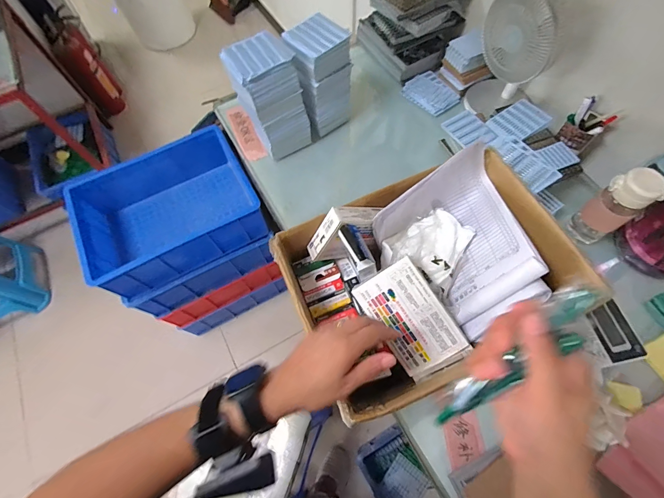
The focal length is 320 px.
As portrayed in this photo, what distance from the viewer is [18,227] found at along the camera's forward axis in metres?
1.519

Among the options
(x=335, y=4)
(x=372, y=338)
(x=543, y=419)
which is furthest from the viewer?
(x=335, y=4)

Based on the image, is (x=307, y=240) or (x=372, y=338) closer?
(x=372, y=338)

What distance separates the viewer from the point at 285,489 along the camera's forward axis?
75.9 centimetres

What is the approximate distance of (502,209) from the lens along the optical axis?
0.488 metres

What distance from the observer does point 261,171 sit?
2.795 ft

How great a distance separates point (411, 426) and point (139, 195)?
1.026 metres

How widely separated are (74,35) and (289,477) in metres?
2.341

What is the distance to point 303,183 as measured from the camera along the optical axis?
891 mm

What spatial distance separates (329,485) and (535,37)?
1.393 m

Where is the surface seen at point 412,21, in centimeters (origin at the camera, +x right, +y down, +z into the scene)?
(21.3, -60.0, 85.1)

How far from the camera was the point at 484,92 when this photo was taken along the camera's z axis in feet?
2.861

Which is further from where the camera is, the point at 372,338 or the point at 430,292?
the point at 430,292

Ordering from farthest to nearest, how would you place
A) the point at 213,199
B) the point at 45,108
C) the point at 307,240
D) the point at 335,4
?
the point at 45,108
the point at 335,4
the point at 213,199
the point at 307,240

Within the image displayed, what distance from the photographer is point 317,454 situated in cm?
115.3

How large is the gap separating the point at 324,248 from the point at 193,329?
1039mm

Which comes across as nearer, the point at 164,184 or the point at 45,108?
the point at 164,184

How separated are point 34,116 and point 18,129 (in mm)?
157

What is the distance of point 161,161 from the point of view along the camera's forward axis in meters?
1.018

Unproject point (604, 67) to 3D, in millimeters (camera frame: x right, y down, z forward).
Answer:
(585, -390, 692)

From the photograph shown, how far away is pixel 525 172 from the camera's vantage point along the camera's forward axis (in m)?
0.612

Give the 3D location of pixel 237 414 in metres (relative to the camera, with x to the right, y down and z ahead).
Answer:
(-0.086, 0.151, 0.294)

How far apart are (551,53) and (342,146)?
1.605 ft
